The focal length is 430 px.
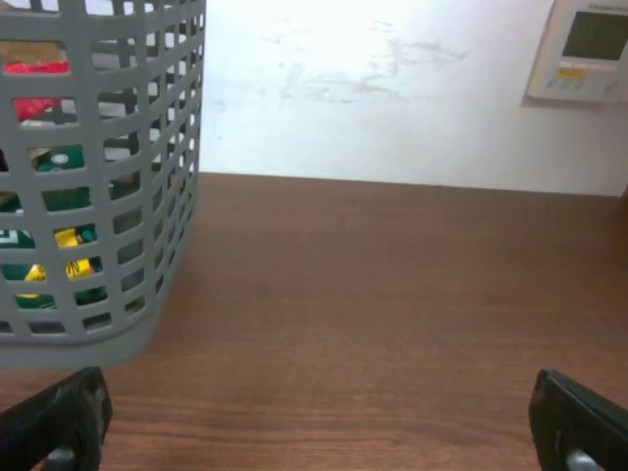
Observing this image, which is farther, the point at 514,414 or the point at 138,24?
the point at 514,414

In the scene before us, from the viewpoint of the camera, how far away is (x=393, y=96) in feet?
1.88

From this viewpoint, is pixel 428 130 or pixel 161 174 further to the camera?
pixel 428 130

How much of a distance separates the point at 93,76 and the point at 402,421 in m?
0.27

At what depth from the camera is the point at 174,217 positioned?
0.33m

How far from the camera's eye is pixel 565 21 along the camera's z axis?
1.710ft

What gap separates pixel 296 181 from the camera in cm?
61.6

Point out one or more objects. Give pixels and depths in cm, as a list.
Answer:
- thermostat panel (599, 50): 54.2 cm

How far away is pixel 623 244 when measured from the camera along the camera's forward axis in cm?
53.6

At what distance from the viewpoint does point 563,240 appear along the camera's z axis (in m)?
0.53

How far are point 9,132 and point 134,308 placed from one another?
0.468ft

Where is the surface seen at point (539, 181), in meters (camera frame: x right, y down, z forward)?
(0.352, -0.085, 0.652)

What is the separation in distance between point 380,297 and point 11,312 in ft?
0.93

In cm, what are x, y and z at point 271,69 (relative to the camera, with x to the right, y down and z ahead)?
(-5.5, -21.5, 55.0)

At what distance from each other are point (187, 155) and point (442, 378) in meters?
0.26

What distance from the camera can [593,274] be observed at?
1.534 ft

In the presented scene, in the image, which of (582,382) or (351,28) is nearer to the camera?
(582,382)

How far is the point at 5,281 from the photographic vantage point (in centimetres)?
23.9
